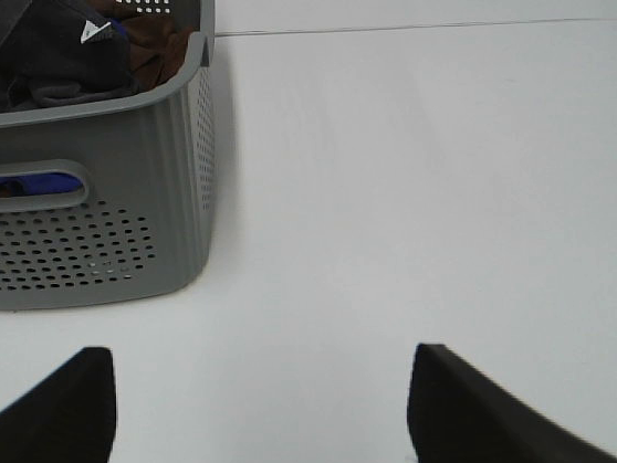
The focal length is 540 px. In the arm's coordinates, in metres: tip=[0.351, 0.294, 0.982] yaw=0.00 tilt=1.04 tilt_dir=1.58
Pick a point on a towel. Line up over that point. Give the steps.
Towel: pixel (25, 61)
Spot straight below the gripper: below the image
Error right in the image ≈ -0.180 m
Error up in the image ≈ 0.326 m
Image right, in the arm's axes = (cos(yaw), sin(yaw)) = (cos(0.00), sin(0.00)) = (1.000, 0.000)
Image up, in the arm's axes = (-sin(yaw), cos(yaw)) = (0.000, 1.000)
Move = error right × image right + error up × image up = -0.180 × (1.000, 0.000) + 0.326 × (0.000, 1.000) = (-0.180, 0.326) m
Target = tip + move = (0.351, 0.294) + (-0.180, 0.326) = (0.171, 0.620) m
Distance to move = √((-0.180)² + 0.326²) = 0.372 m
Lined up before the move (within 0.02 m)? 0.372 ≥ 0.02, so no
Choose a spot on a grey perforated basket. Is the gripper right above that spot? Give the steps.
Grey perforated basket: pixel (76, 244)
Spot straight below the gripper: below the image
Error right in the image ≈ -0.121 m
Error up in the image ≈ 0.175 m
Image right, in the arm's axes = (cos(yaw), sin(yaw)) = (cos(0.00), sin(0.00)) = (1.000, 0.000)
Image up, in the arm's axes = (-sin(yaw), cos(yaw)) = (0.000, 1.000)
Move = error right × image right + error up × image up = -0.121 × (1.000, 0.000) + 0.175 × (0.000, 1.000) = (-0.121, 0.175) m
Target = tip + move = (0.351, 0.294) + (-0.121, 0.175) = (0.230, 0.469) m
Distance to move = √((-0.121)² + 0.175²) = 0.213 m
Lined up (within 0.02 m)? 0.213 ≥ 0.02, so no
